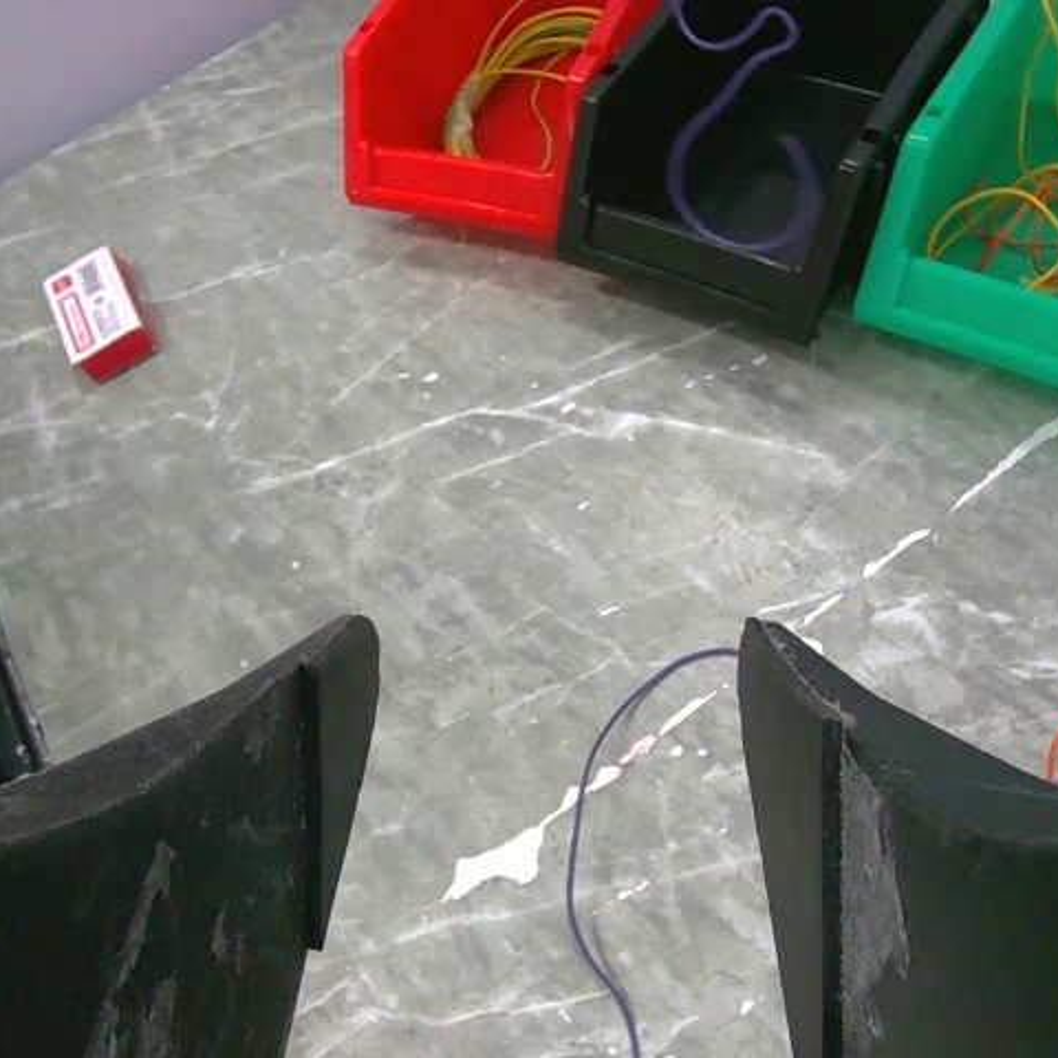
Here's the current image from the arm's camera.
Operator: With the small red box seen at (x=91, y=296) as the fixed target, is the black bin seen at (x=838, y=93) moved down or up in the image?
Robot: down
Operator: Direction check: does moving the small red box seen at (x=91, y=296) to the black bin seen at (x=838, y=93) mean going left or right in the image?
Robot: right
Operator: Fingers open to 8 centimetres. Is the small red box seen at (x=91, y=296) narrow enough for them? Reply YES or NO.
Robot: YES.
